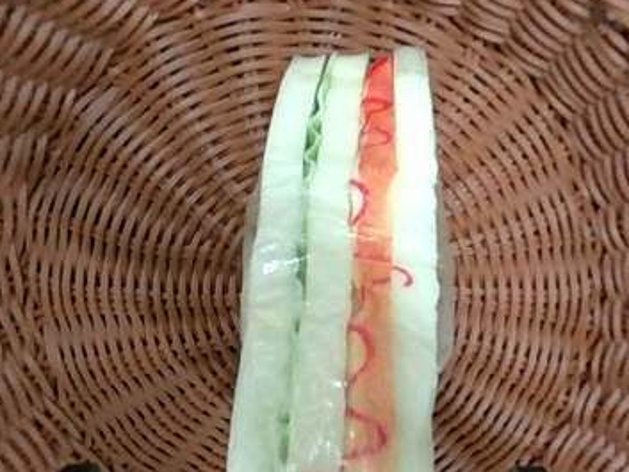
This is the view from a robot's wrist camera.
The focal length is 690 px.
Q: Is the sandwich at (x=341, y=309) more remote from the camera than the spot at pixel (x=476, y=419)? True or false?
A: false
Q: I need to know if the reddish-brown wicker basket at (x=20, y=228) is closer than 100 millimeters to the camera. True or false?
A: false
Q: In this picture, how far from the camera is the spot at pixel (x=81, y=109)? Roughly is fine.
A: 257 millimeters
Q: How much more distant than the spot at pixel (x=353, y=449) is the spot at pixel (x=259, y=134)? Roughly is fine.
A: 89 millimeters
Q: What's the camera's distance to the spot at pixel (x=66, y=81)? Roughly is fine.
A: 250 millimeters
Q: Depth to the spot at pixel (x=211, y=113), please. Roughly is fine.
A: 254 millimeters
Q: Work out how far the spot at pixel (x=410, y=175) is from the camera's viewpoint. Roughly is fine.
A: 184 millimeters
